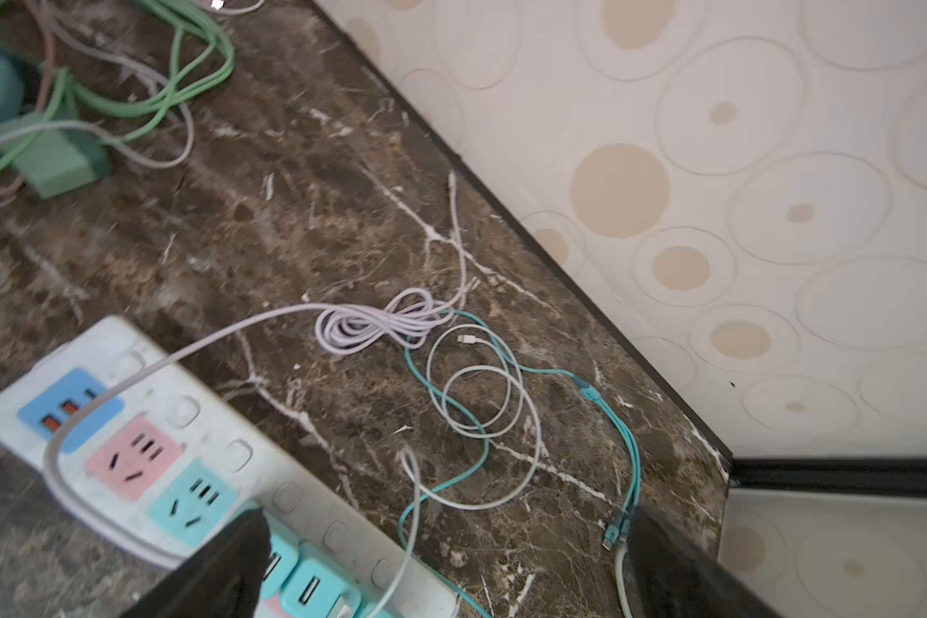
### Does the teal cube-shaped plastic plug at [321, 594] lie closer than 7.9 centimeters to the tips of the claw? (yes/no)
no

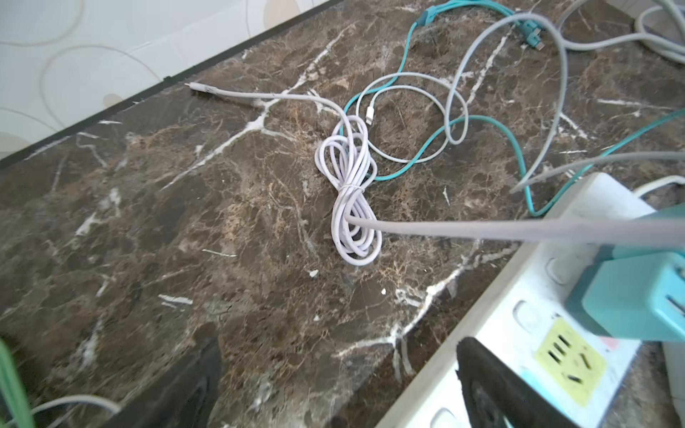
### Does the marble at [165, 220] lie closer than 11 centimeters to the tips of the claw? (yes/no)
no

